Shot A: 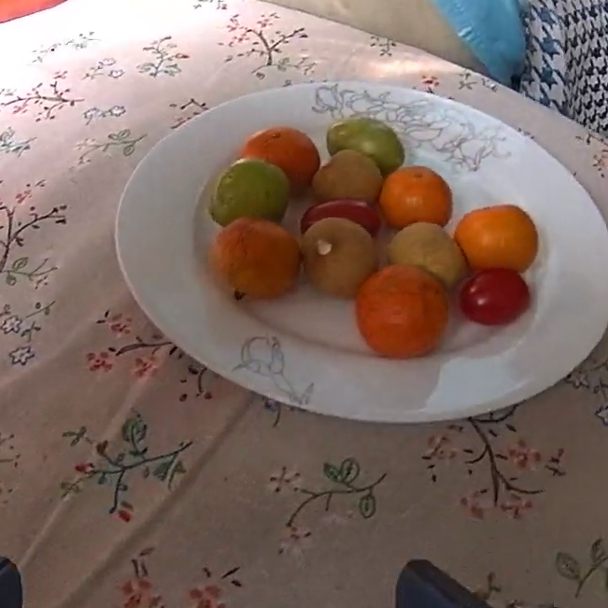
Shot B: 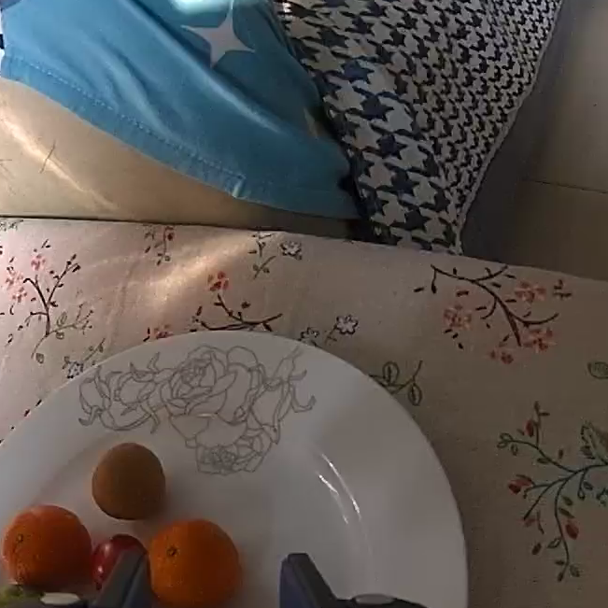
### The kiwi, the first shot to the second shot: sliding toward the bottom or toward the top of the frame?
toward the bottom

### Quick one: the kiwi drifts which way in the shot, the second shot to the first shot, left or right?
right

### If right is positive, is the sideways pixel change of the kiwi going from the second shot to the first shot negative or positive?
positive

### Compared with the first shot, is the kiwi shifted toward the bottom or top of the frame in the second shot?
bottom

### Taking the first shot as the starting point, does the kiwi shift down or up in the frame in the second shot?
down

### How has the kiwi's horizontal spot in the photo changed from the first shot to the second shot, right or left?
left

